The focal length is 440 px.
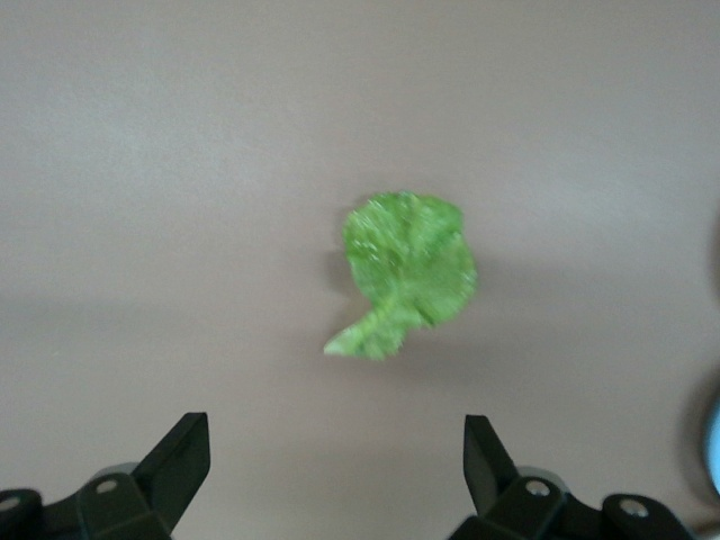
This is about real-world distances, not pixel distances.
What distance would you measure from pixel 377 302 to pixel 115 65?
0.941ft

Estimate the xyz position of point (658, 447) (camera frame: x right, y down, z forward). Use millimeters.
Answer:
(308, 180, 451)

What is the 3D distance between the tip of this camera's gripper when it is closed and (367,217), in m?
0.240

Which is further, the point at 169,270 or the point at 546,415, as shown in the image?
the point at 546,415

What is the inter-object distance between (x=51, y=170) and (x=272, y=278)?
7.75 inches

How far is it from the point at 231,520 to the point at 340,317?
0.222 meters

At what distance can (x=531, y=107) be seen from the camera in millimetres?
385

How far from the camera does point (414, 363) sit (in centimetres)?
40.9

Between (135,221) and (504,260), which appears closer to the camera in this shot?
(135,221)

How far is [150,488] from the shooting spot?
11.3cm

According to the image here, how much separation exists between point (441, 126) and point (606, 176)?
0.164 metres

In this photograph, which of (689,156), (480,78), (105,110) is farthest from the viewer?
(689,156)

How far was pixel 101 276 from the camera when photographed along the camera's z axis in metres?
0.366

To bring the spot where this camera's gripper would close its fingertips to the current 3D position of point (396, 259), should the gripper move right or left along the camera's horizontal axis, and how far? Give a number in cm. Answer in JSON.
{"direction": "right", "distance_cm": 3.9}

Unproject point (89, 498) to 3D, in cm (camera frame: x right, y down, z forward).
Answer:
(-6.4, 5.2, 10.0)

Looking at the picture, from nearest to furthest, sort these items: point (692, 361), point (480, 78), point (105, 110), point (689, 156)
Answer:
point (105, 110) < point (480, 78) < point (689, 156) < point (692, 361)

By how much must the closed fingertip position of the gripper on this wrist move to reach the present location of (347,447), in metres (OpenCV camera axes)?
(-0.005, 0.102, 0.249)

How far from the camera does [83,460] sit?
0.388 m

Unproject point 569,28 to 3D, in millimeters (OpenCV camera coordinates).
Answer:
(181, -216, 379)

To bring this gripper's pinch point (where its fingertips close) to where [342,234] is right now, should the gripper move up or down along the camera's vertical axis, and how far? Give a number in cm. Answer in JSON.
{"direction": "up", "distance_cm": 9.8}

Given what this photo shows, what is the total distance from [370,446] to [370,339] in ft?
0.355

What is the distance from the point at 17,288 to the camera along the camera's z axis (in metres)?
0.360

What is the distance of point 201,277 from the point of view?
0.375 meters

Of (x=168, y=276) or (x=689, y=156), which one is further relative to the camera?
(x=689, y=156)

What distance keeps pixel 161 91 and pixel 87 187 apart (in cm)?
9.9

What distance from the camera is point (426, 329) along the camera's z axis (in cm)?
40.6

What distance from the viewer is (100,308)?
1.213 feet
